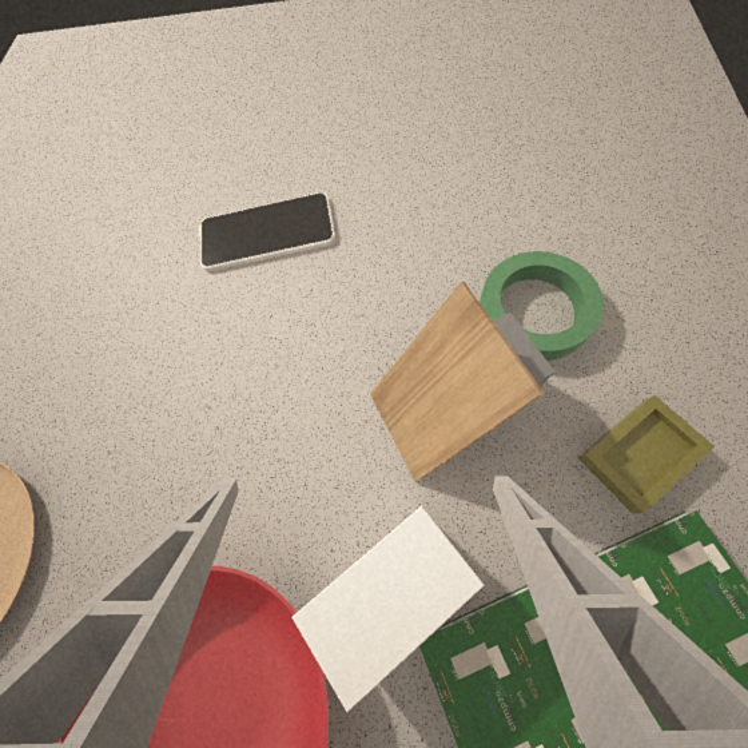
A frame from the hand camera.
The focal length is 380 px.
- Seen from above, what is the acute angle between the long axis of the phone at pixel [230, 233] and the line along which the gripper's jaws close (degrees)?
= 10
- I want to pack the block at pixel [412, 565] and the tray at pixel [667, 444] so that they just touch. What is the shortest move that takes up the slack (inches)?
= 5
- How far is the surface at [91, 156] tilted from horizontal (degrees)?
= 0
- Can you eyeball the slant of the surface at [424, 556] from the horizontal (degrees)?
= 0
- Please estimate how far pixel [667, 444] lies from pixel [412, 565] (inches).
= 9
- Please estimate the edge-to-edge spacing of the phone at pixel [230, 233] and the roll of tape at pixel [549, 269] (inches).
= 7
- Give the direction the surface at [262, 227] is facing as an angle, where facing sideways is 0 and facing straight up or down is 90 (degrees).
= 90
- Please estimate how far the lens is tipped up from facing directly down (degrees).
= 22
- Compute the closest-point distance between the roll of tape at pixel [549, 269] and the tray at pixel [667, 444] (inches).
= 3
